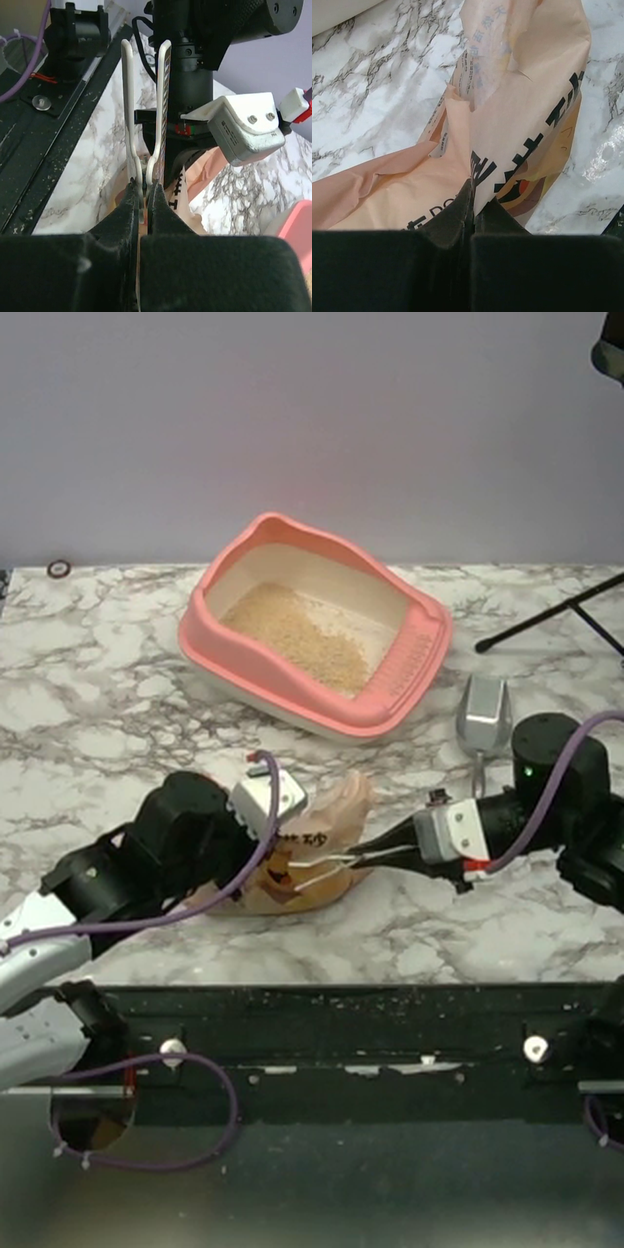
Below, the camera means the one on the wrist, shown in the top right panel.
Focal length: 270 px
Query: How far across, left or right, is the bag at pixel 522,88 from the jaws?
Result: That's 0.019m right.
